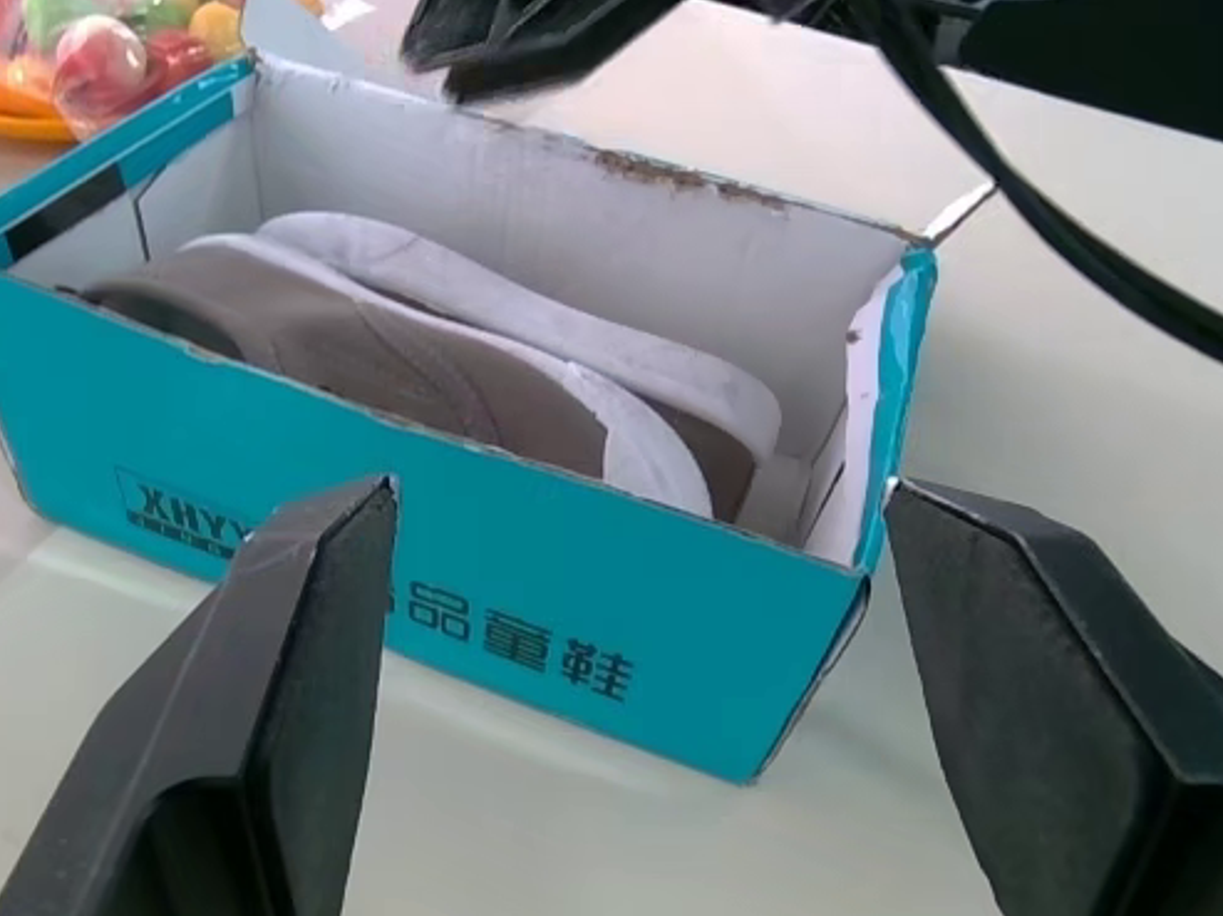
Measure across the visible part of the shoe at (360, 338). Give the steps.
Actual span ≈ 13.9 cm
Endpoints: (150, 263), (690, 457)
Span in the image = √((690 - 150)² + (457 - 263)²) = 574 px
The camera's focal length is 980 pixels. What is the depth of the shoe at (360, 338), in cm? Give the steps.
Depth = focal length · actual span / span in the image = 980 · 13.9 / 574 = 23.7 cm
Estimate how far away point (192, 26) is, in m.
0.419
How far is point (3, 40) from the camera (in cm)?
40.1
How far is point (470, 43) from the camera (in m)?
0.164
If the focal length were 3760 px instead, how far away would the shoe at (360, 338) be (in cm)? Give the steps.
Depth = focal length · actual span / span in the image = 3760 · 13.9 / 574 = 91.1 cm
